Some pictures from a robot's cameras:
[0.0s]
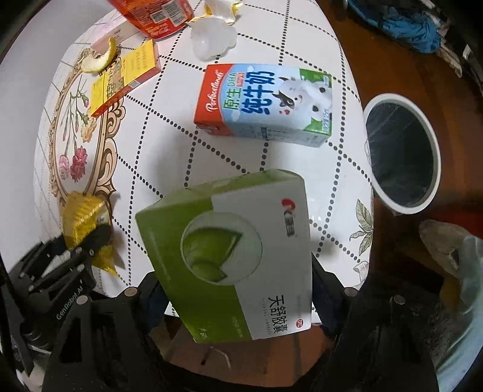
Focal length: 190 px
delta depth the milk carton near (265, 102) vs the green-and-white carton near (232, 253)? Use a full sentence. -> Compared with the green-and-white carton near (232, 253), the milk carton near (265, 102) is farther from the lens by 2.0 cm.
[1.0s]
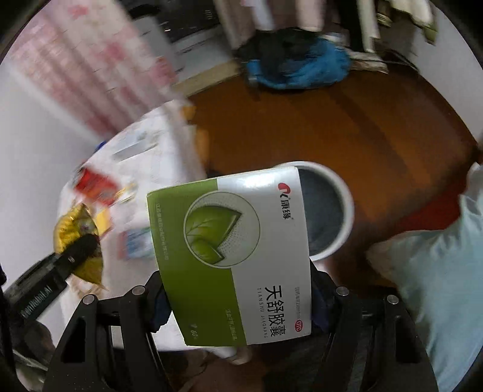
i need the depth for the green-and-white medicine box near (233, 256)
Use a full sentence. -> In camera coordinates, the green-and-white medicine box near (233, 256) has a depth of 7.9 cm.
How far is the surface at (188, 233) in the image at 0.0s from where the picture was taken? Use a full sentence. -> The scene depth at the surface at (188, 233) in the image at 0.0s is 7.3 cm.
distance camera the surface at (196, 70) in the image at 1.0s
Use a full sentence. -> Seen from the camera, the surface at (196, 70) in the image at 1.0s lies at a depth of 126.7 cm.
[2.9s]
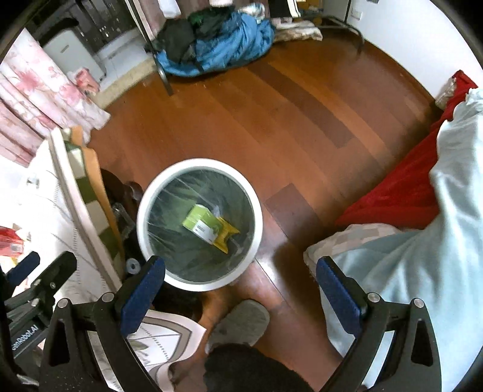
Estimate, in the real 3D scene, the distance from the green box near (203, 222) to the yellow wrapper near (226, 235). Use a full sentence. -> Measured in 3D, the distance from the green box near (203, 222) to the yellow wrapper near (226, 235) is 10.1 cm.
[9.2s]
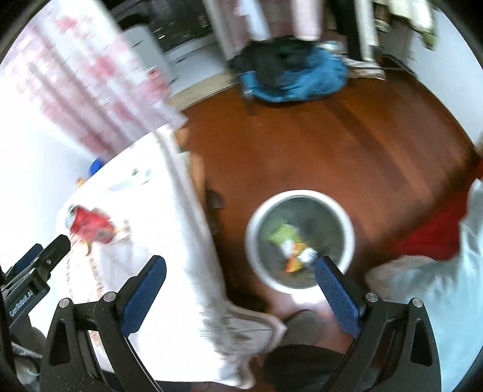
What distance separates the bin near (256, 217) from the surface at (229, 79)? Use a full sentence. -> The straight-line distance between the bin near (256, 217) and the surface at (229, 79) is 117.2 cm.
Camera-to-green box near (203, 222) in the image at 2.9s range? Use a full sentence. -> The depth of the green box near (203, 222) in the image at 2.9s is 47.5 cm.
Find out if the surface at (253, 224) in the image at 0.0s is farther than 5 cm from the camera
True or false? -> true
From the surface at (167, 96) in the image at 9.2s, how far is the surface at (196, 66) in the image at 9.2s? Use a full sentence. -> The actual distance between the surface at (167, 96) in the image at 9.2s and the surface at (196, 66) in the image at 9.2s is close to 49.0 cm.
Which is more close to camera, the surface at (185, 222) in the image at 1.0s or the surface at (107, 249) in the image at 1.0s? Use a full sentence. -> Looking at the surface at (185, 222) in the image at 1.0s and the surface at (107, 249) in the image at 1.0s, what sits nearer the lens is the surface at (185, 222) in the image at 1.0s.
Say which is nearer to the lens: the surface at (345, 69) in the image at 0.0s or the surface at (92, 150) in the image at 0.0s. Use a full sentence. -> Comparing how far the surface at (345, 69) in the image at 0.0s and the surface at (92, 150) in the image at 0.0s are from the camera, the nearer is the surface at (345, 69) in the image at 0.0s.
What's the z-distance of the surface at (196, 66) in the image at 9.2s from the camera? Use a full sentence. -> In camera coordinates, the surface at (196, 66) in the image at 9.2s has a depth of 137.7 cm.
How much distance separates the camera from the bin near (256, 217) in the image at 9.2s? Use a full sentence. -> From the lens, the bin near (256, 217) in the image at 9.2s is about 44.3 cm away.
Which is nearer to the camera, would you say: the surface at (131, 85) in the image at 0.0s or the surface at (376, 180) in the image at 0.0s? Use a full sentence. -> Of the surface at (131, 85) in the image at 0.0s and the surface at (376, 180) in the image at 0.0s, the camera is closer to the surface at (131, 85) in the image at 0.0s.
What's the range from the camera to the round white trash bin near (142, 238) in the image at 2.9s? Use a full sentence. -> The round white trash bin near (142, 238) in the image at 2.9s sits 33.0 cm from the camera.
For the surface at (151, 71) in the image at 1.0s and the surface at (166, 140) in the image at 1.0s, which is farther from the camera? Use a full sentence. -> Of the surface at (151, 71) in the image at 1.0s and the surface at (166, 140) in the image at 1.0s, the more remote from the camera is the surface at (151, 71) in the image at 1.0s.
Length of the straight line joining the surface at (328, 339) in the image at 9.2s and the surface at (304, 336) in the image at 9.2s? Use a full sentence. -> The 3D distance between the surface at (328, 339) in the image at 9.2s and the surface at (304, 336) in the image at 9.2s comes to 13.5 cm.
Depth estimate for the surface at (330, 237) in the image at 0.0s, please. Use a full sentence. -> The surface at (330, 237) in the image at 0.0s sits 12.7 cm from the camera.
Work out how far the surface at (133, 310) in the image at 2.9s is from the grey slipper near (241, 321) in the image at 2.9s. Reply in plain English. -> Straight-line distance, the surface at (133, 310) in the image at 2.9s to the grey slipper near (241, 321) in the image at 2.9s: 48.6 cm.
